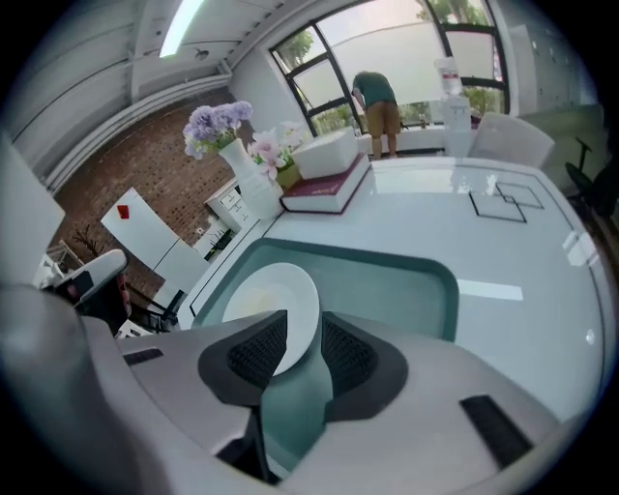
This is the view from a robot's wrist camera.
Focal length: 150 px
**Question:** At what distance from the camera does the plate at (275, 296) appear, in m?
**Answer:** 0.190 m.

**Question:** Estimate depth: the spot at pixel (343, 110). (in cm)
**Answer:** 200.1 cm.

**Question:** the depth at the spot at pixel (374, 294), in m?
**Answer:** 0.149 m.

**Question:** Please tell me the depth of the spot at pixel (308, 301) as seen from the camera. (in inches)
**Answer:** 6.6 in.

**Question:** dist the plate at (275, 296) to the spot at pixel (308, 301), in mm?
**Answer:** 50 mm.

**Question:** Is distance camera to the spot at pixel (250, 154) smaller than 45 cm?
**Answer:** Yes.

